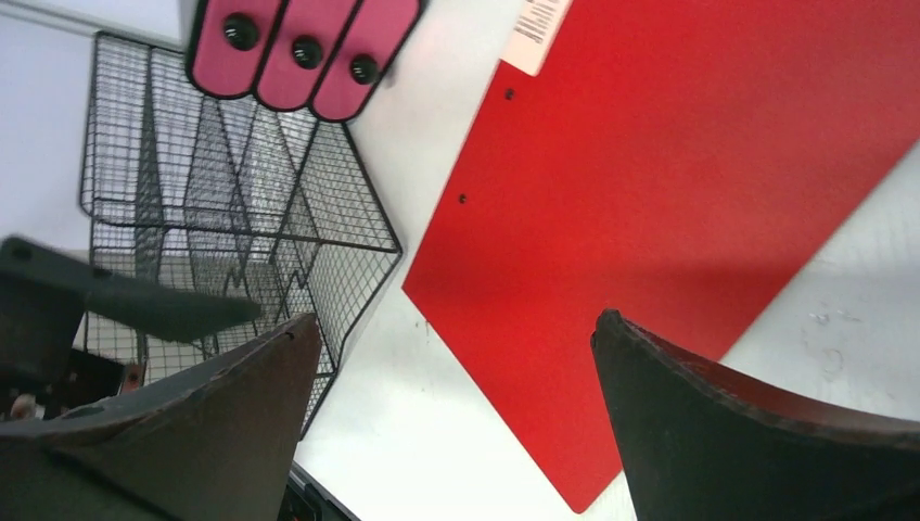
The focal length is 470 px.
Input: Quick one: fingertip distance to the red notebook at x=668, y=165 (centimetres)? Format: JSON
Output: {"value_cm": 16.5}
